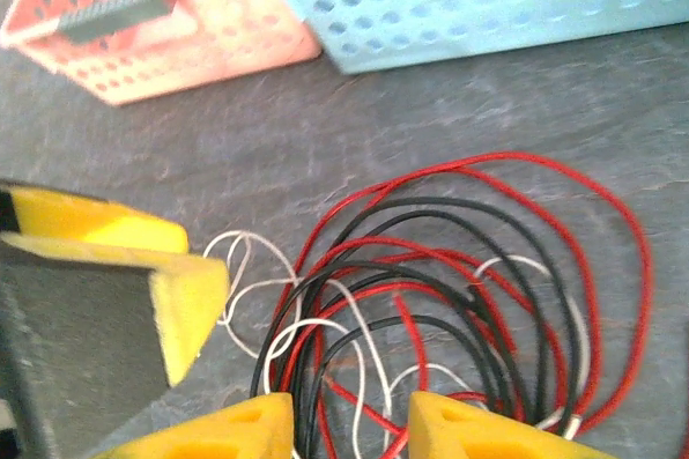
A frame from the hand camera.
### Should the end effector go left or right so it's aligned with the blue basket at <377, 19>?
Right

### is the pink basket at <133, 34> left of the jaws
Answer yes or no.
Yes

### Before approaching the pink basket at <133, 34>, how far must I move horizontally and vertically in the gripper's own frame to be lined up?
Left by 13.1 cm / up by 6.8 cm

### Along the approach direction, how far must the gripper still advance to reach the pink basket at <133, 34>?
22.9 cm

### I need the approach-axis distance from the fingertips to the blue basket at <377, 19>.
17.6 cm

